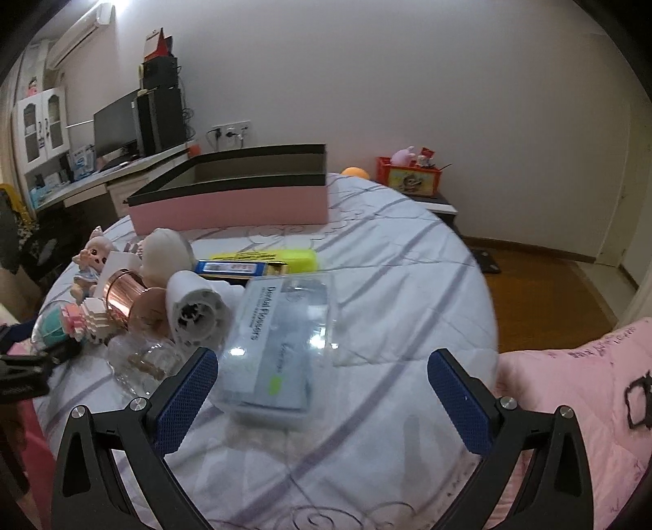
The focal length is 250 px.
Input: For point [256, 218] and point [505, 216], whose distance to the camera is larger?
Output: Of point [256, 218] and point [505, 216], the one farther from the camera is point [505, 216].
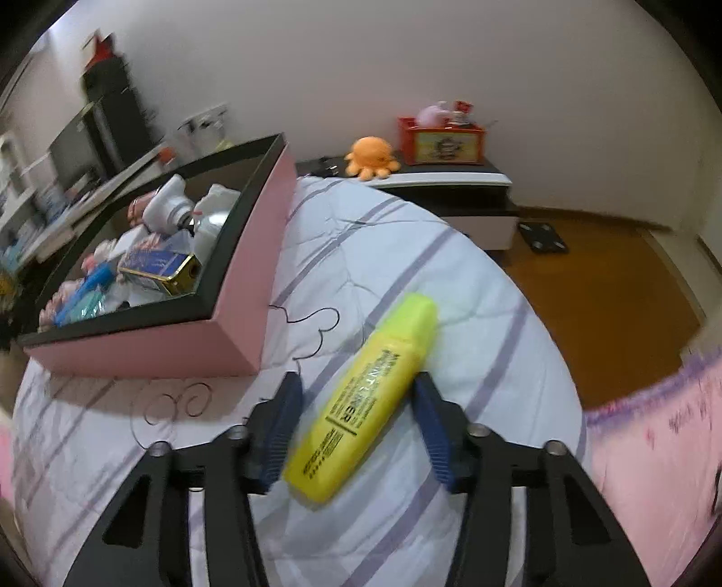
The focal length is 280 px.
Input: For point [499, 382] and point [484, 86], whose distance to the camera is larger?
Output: Of point [499, 382] and point [484, 86], the one farther from the camera is point [484, 86].
